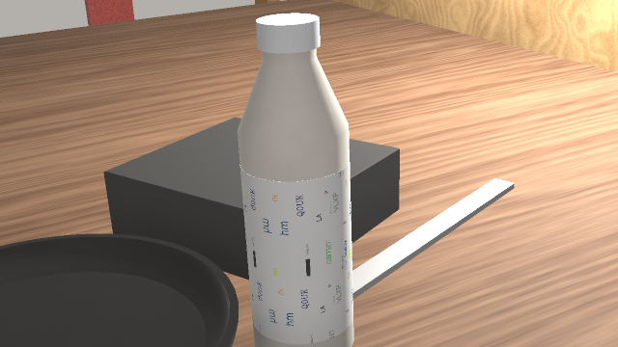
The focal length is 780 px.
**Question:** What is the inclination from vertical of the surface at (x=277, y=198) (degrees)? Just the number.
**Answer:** 0

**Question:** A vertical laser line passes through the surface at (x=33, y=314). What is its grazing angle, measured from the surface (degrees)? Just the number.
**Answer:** 90

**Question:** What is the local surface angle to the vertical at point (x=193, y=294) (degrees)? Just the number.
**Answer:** 58

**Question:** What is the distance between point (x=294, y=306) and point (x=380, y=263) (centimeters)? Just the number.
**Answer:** 11.9

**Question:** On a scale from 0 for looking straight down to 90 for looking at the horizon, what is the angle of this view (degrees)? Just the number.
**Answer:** 68

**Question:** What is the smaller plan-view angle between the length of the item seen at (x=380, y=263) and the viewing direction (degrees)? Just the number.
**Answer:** 41

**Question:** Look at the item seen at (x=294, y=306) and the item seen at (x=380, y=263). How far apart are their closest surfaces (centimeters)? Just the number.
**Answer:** 1.3

